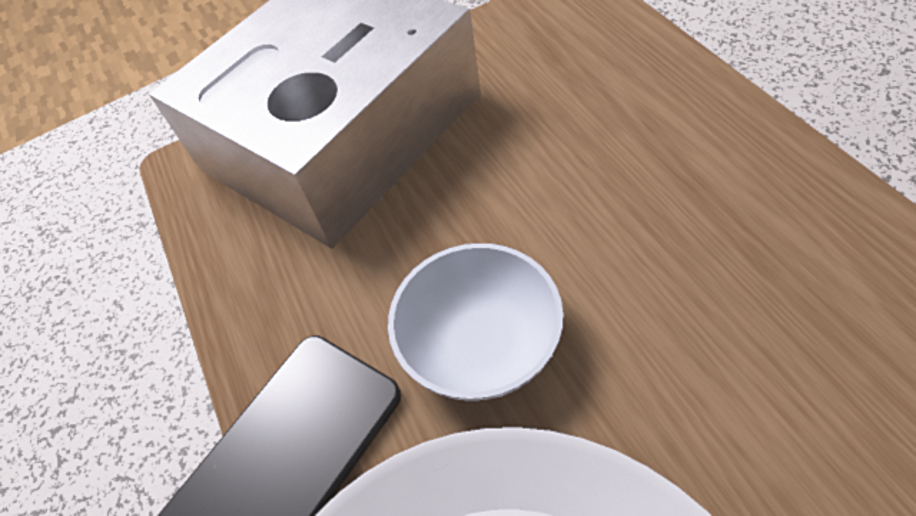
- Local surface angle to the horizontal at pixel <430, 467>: 29 degrees
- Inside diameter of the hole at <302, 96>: 44 mm
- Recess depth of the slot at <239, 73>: 3 mm
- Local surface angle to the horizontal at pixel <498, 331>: 0 degrees
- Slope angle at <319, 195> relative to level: 90 degrees
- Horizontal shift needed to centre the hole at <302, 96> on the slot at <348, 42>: 53 mm
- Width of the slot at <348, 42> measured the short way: 13 mm
